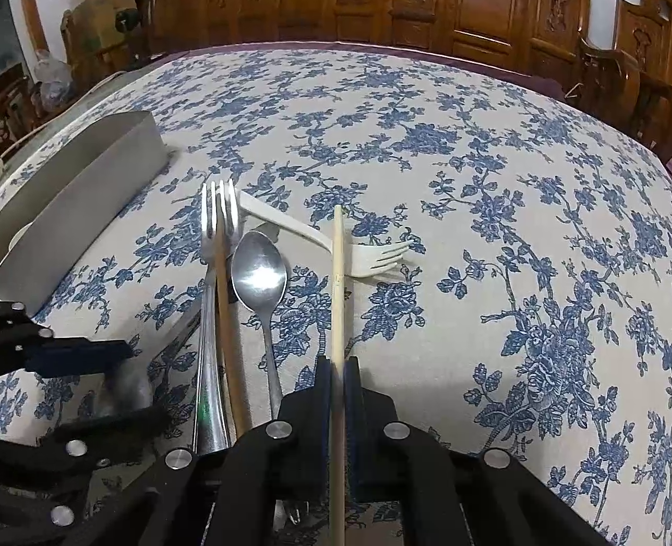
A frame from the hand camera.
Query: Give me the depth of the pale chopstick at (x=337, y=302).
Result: ~14.8 cm
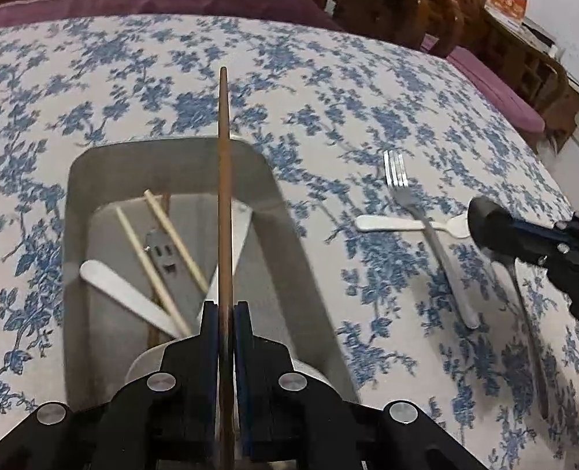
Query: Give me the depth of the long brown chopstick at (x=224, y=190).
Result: ~14.8 cm
